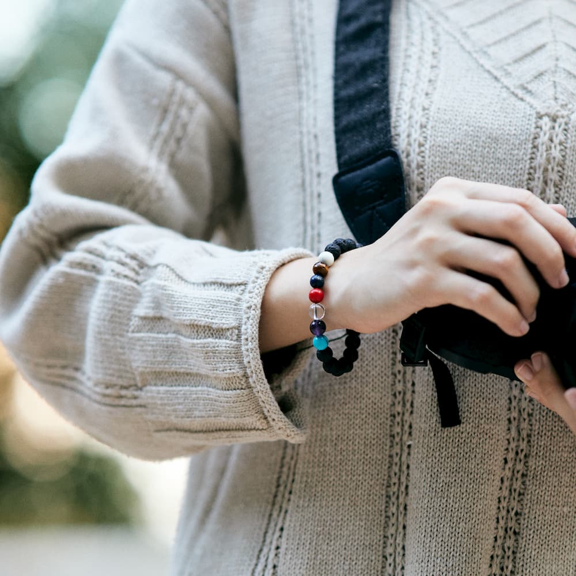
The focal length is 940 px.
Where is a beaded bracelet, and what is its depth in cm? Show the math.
Position in the image: (321, 311)
Edge pixels: (326, 246), (333, 375)
Apparent size = √((333 - 326)² + (375 - 246)²) = 129 px
True size ≈ 7.1 cm
Distance from the camera = focal length × true size / apparent size = 940 × 7.1 / 129 = 51.7 cm
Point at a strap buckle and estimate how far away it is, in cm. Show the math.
Position in the image: (413, 343)
Edge pixels: (412, 314), (415, 366)
Apparent size = √((415 - 412)² + (366 - 314)²) = 52 px
True size ≈ 2.7 cm
Distance from the camera = focal length × true size / apparent size = 940 × 2.7 / 52 = 48.8 cm
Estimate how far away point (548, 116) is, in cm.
54.3
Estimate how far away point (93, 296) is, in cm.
58.9
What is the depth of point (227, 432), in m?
0.559
